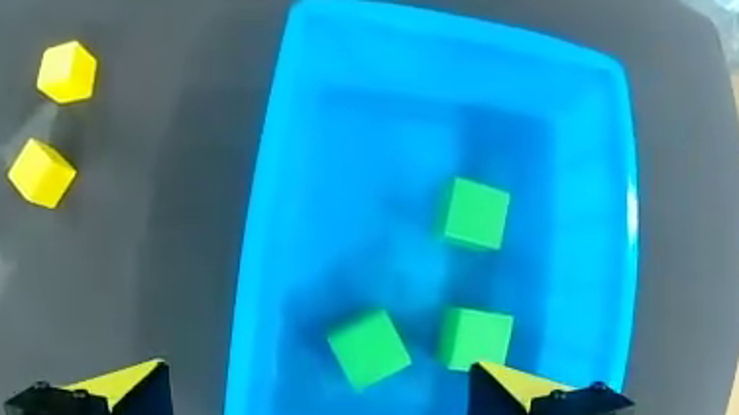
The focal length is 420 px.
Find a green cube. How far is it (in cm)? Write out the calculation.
Location: (368, 349)
Edge pixels: (341, 363), (397, 335)
Size in pixels = sqrt((397 - 341)^2 + (363 - 335)^2) = 63 px
Actual size ≈ 2.9 cm
Depth = focal length * actual size / size in pixels = 420 * 2.9 / 63 = 19.3 cm
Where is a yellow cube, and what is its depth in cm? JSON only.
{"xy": [40, 172], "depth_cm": 20.7}
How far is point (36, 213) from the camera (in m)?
0.233
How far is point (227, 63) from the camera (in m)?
0.243
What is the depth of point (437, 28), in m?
0.168
